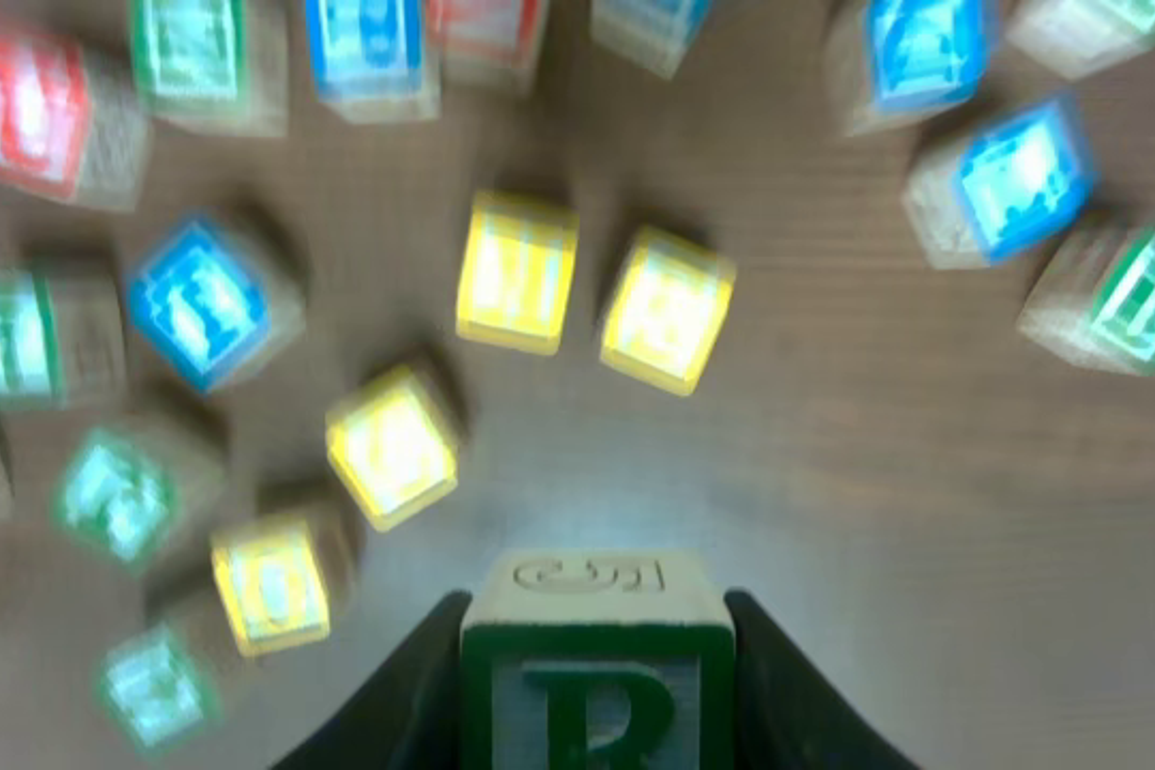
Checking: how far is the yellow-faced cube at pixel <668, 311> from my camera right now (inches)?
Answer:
approximately 7.8 in
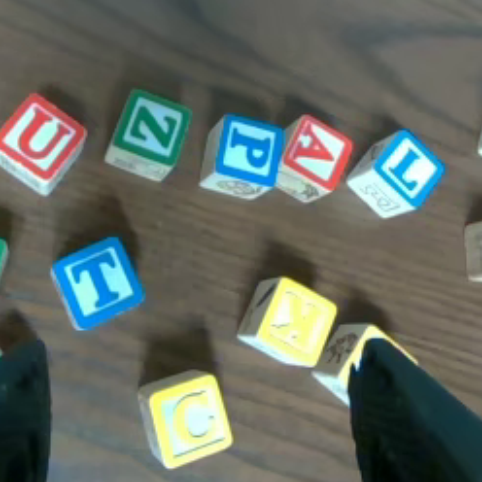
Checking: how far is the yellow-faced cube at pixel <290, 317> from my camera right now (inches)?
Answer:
approximately 10.9 in
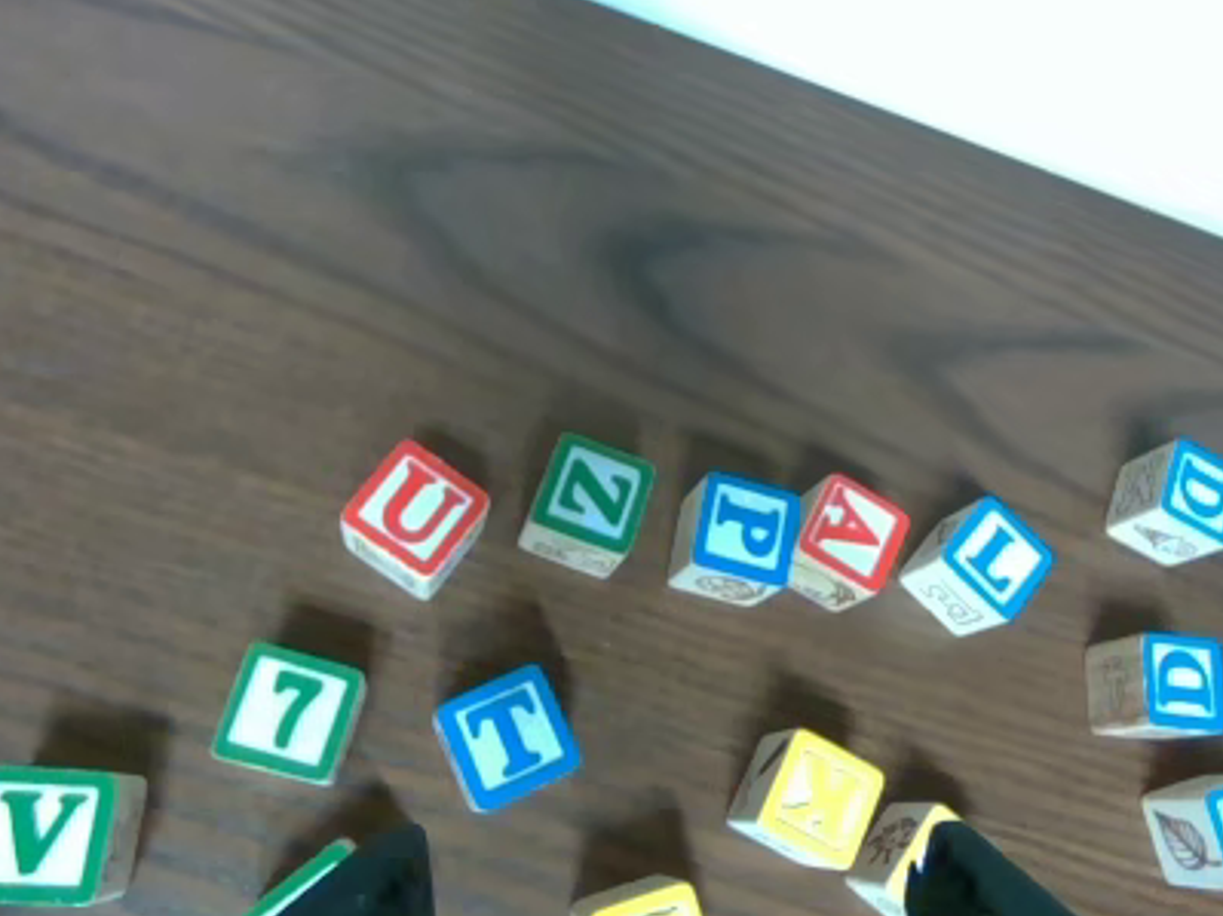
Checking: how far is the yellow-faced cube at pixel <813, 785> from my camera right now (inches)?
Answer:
approximately 11.0 in
